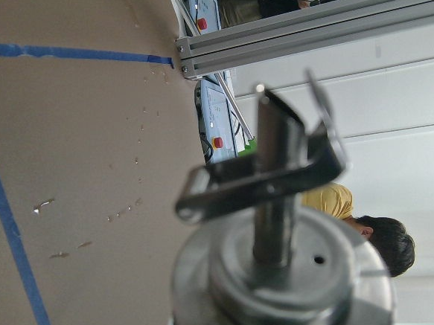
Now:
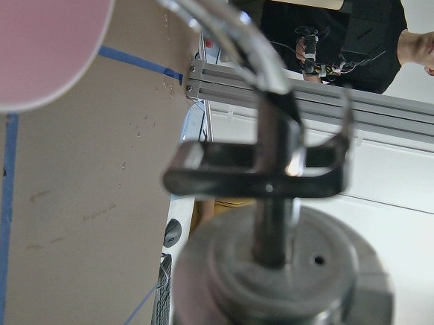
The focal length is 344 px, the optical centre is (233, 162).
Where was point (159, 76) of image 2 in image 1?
[144, 65]
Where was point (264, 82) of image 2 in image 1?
moved
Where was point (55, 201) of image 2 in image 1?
[66, 208]
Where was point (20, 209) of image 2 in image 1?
[26, 222]
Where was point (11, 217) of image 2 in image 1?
[19, 231]
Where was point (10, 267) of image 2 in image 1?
[38, 278]
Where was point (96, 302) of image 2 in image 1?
[159, 297]
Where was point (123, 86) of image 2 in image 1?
[101, 83]
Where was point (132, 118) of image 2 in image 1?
[127, 112]
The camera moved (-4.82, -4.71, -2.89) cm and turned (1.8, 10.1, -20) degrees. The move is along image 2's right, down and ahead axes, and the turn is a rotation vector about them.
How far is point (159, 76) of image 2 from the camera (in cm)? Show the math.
Match in image 1: (144, 65)
Lens distortion: small
With the camera's turn undone = (144, 65) rotated by (-1.8, -10.1, 20) degrees = (118, 35)
Parallax in x = 118 − 159 = -41 px
Pixels from centre = 118 − 233 = -115 px
Depth = (focal length × move right − pixels from centre × move ahead) / parallax = (344 × (-4.82) − (-115) × (-2.89)) / (-41) = (-1658.08 − 332.35) / (-41) = -1990.43 / (-41) = 48.5 cm
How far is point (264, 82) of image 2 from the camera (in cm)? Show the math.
Match in image 1: it moved, so can't triangulate
Depth by eye ≈ 13.8 cm
